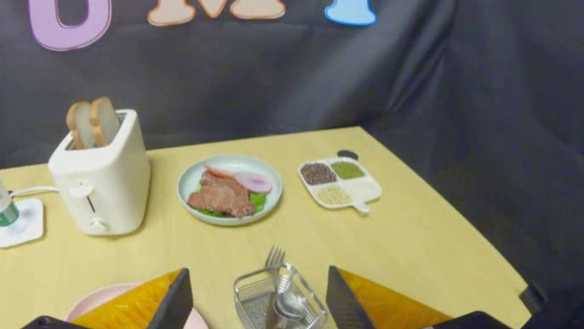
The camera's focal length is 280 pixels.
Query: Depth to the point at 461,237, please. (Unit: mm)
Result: Approximately 480 mm.
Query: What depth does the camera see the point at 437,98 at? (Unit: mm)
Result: The depth is 892 mm.
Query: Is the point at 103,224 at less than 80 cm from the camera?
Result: Yes
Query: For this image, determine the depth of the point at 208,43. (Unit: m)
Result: The depth is 0.618 m.
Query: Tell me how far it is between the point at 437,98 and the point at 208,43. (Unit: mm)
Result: That's roughly 788 mm.
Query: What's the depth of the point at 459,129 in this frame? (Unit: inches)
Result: 32.1 in, roughly.
